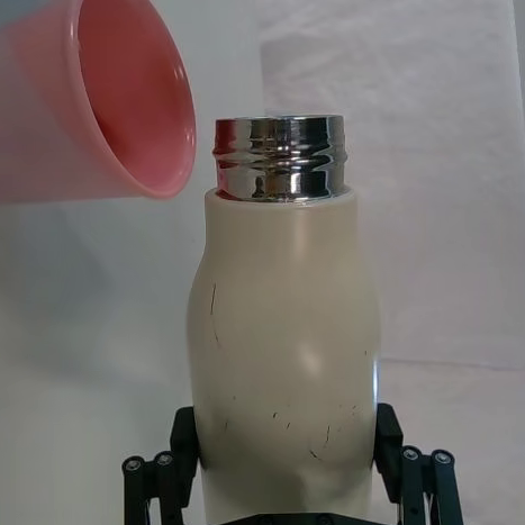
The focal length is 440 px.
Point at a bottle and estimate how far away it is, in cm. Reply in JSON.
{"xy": [282, 317], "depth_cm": 13.0}
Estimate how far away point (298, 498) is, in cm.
14.9
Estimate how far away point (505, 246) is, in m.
0.53
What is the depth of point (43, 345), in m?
0.20
